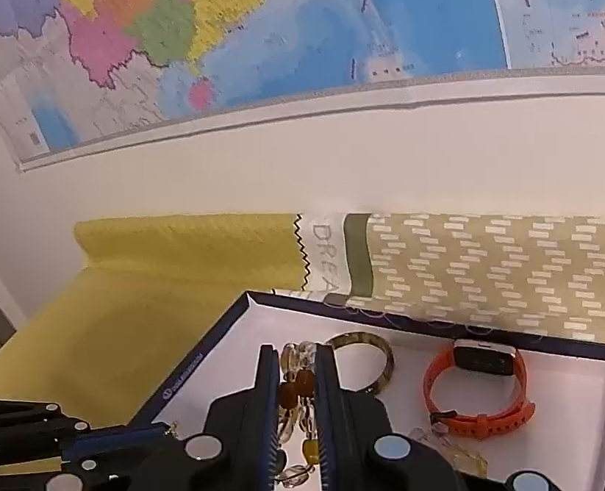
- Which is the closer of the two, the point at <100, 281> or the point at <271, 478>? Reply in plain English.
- The nearer to the camera, of the point at <100, 281> and the point at <271, 478>, is the point at <271, 478>.
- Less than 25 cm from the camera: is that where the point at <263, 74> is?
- No.
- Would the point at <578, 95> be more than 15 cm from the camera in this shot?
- Yes.
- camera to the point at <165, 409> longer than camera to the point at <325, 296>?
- No.
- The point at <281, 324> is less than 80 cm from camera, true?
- Yes.
